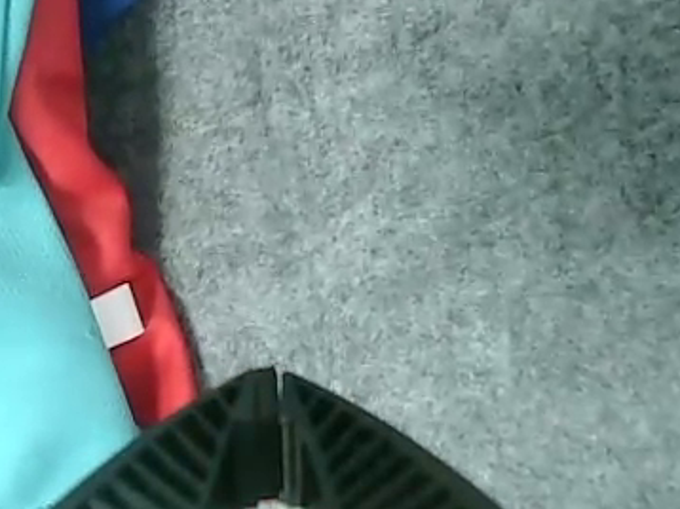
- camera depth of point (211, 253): 218 millimeters
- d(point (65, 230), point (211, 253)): 38 millimeters
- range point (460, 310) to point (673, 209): 53 millimeters
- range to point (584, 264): 198 millimeters
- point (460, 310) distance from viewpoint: 205 millimeters
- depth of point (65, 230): 196 millimeters
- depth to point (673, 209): 193 millimeters
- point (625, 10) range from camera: 192 millimeters
